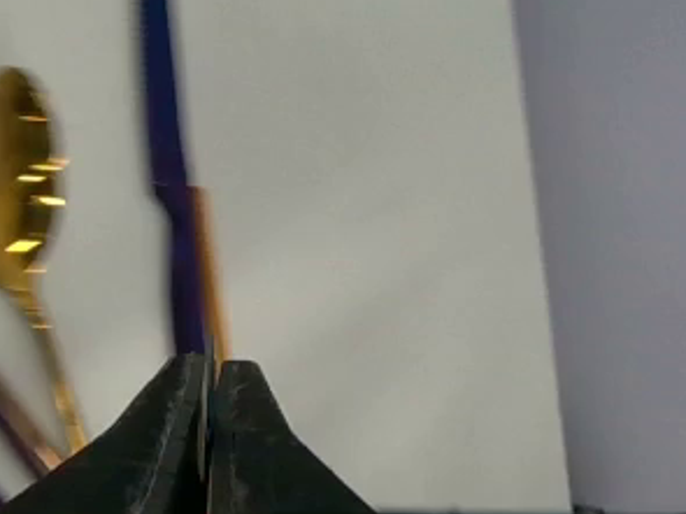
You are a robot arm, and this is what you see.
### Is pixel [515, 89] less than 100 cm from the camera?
yes

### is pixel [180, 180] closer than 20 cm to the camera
no

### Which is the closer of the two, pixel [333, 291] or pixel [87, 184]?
pixel [87, 184]

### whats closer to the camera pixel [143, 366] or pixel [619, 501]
pixel [143, 366]

